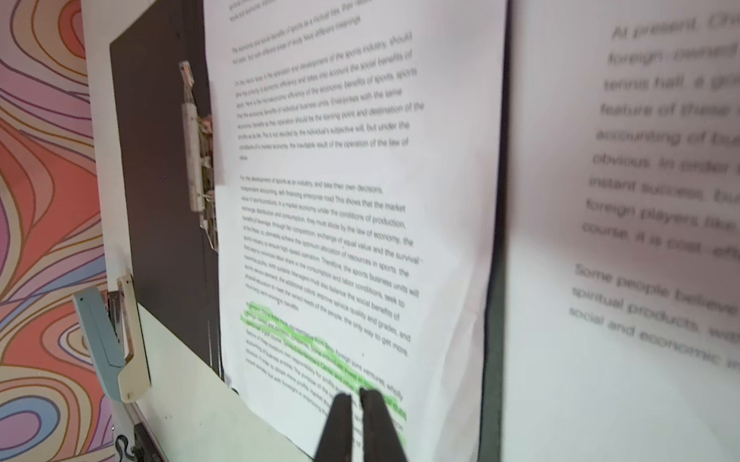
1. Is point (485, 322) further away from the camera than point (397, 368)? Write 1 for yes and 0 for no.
0
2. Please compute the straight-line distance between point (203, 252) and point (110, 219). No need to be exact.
34 centimeters
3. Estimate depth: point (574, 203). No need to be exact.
I'd say 11 centimeters.
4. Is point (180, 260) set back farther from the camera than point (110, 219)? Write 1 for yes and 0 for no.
0
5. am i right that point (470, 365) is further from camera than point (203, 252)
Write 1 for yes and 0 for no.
0
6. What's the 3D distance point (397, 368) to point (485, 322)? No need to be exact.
5 centimeters
